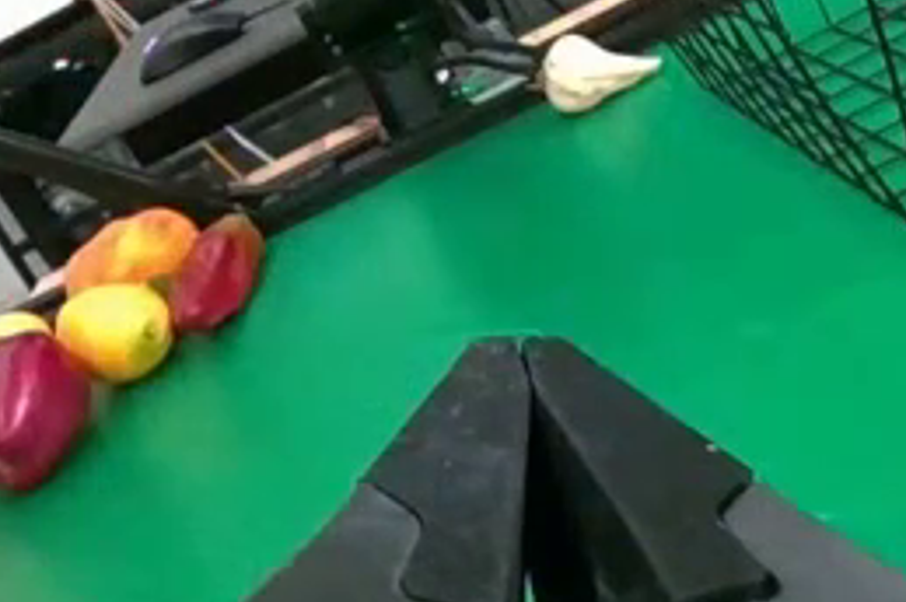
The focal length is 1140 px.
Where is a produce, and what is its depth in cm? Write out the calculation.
Position in the image: (113, 323)
Edge pixels: (57, 332), (169, 332)
Apparent span = 169 − 57 = 112 px
Real span ≈ 6.6 cm
Depth = focal length × real span ÷ apparent span = 1140 × 6.6 ÷ 112 = 67.2 cm
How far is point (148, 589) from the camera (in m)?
0.465
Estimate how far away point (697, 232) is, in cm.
51.5
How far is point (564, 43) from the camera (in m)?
0.739
